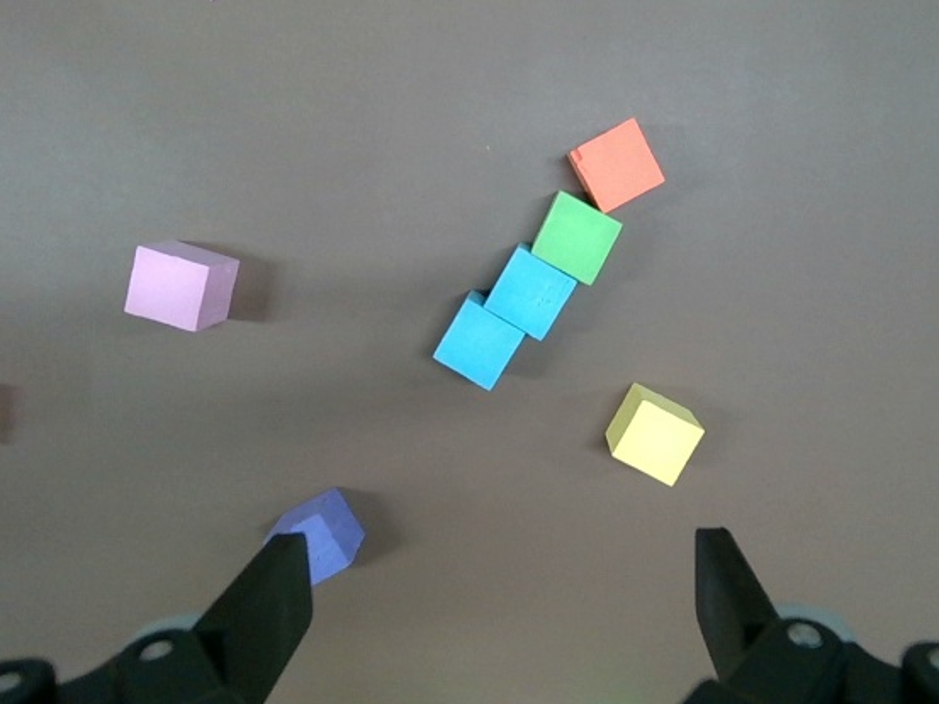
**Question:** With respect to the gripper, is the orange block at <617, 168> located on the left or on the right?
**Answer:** right

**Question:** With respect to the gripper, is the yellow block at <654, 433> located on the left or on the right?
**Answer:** right

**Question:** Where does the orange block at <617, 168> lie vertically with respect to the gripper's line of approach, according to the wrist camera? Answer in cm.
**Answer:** up 12.3

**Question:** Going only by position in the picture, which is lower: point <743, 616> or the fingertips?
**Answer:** point <743, 616>

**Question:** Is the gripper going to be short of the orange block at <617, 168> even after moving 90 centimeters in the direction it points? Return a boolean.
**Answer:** false

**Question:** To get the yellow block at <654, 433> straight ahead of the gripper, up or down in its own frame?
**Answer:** down

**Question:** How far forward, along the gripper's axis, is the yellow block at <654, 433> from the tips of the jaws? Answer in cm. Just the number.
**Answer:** 40.4

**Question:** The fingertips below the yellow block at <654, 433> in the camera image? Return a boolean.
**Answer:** true

